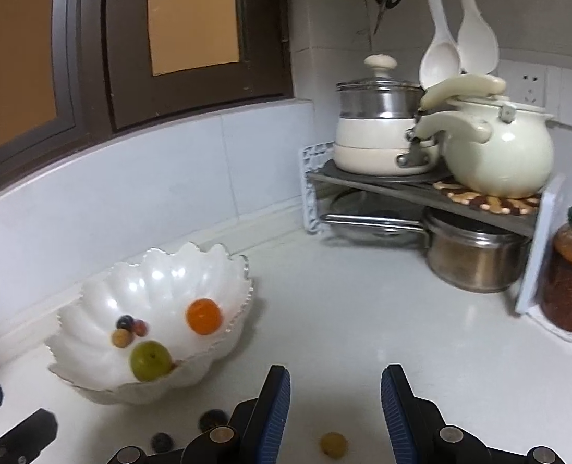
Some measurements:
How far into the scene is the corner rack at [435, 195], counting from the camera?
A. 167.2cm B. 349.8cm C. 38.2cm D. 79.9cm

C

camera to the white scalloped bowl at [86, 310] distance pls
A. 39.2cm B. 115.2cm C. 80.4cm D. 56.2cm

A

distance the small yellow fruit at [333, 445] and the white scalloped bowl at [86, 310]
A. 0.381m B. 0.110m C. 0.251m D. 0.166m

A

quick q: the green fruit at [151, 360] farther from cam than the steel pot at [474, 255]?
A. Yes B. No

B

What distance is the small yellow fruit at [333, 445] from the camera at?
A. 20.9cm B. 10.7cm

A

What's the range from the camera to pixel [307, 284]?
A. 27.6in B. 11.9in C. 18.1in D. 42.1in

C

